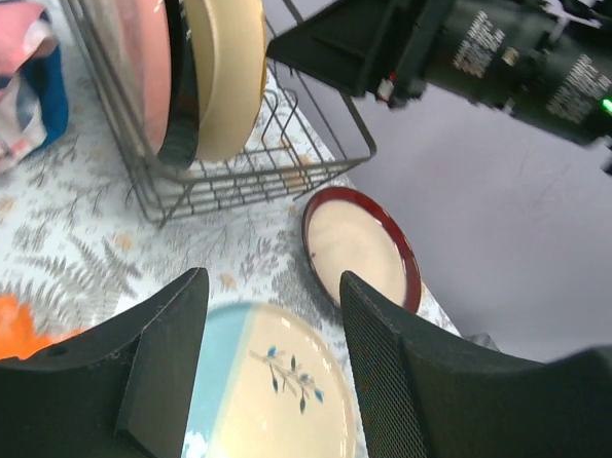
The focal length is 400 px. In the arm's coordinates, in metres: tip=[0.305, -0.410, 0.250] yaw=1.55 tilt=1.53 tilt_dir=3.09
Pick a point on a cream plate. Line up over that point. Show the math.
Cream plate: pixel (273, 409)
Spot straight below the gripper: (104, 400)
Offset right in the picture ≈ 0.147 m
Offset up in the picture ≈ 0.012 m, ignoring height (the point only appears below the landing spot because of the viewpoint)
Picture right, in the arm's axes = (cos(yaw), sin(yaw)) = (cos(1.55), sin(1.55)) = (0.021, 1.000)
Picture up, in the arm's axes = (-sin(yaw), cos(yaw)) = (-1.000, 0.021)
Move = offset right × picture right + offset up × picture up = 0.147 × (0.021, 1.000) + 0.012 × (-1.000, 0.021) = (-0.009, 0.147) m
New position = tip + move = (0.305, -0.410) + (-0.009, 0.147) = (0.296, -0.263) m
Distance to move = √((-0.009)² + 0.147²) = 0.147 m
Lined up already (within 0.02 m)? 0.147 ≥ 0.02, so no
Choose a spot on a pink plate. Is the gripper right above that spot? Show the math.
Pink plate: pixel (129, 10)
Spot straight below the gripper: (104, 400)
Offset right in the picture ≈ -0.082 m, ignoring height (the point only appears right of the landing spot because of the viewpoint)
Offset up in the picture ≈ 0.201 m
Picture right, in the arm's axes = (cos(yaw), sin(yaw)) = (cos(1.55), sin(1.55)) = (0.021, 1.000)
Picture up, in the arm's axes = (-sin(yaw), cos(yaw)) = (-1.000, 0.021)
Move = offset right × picture right + offset up × picture up = -0.082 × (0.021, 1.000) + 0.201 × (-1.000, 0.021) = (-0.203, -0.078) m
New position = tip + move = (0.305, -0.410) + (-0.203, -0.078) = (0.102, -0.488) m
Distance to move = √((-0.203)² + (-0.078)²) = 0.217 m
Lined up (within 0.02 m)? 0.217 ≥ 0.02, so no
